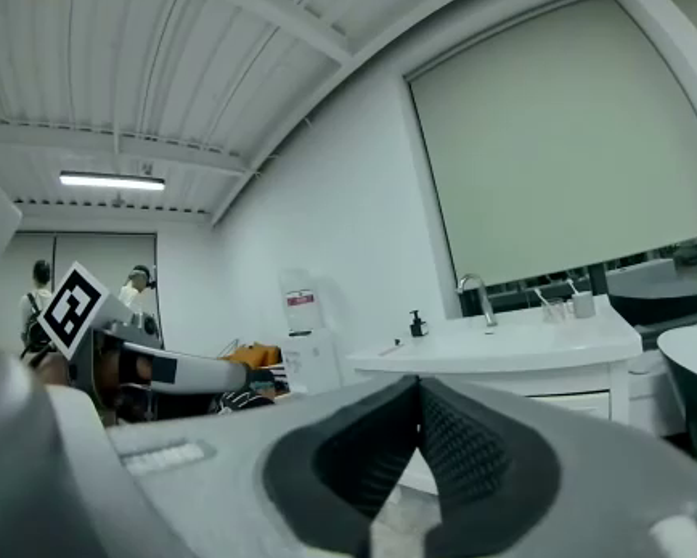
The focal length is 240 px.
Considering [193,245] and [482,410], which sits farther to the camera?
[193,245]

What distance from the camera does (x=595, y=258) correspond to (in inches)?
29.87

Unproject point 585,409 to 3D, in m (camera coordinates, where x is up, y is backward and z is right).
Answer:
(-0.378, -0.415, 0.604)

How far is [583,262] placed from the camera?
802 mm

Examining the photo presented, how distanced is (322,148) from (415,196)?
1092 mm

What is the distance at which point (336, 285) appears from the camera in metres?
1.851

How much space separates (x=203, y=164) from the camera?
8.331 feet

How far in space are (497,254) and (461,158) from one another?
0.627m

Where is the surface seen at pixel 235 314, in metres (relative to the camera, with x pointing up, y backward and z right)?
(-0.537, -3.703, -1.722)

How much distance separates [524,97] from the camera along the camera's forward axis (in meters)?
0.900

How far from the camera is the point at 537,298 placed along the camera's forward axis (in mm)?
1414

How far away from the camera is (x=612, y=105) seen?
558mm

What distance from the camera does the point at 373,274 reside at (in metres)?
1.569

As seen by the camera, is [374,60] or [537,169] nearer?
[537,169]

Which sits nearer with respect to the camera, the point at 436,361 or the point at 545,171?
the point at 436,361

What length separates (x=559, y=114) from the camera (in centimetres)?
78.0

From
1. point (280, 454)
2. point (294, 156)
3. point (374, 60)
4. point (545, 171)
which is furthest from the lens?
point (294, 156)

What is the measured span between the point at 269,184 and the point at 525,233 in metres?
2.611

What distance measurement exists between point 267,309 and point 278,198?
1215 mm

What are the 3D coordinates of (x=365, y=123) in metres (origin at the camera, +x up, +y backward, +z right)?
(1.117, -1.561, 0.075)

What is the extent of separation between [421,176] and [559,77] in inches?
39.79

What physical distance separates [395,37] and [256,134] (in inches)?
69.85

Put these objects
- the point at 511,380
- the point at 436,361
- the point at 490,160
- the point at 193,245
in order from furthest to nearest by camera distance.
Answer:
1. the point at 193,245
2. the point at 490,160
3. the point at 436,361
4. the point at 511,380
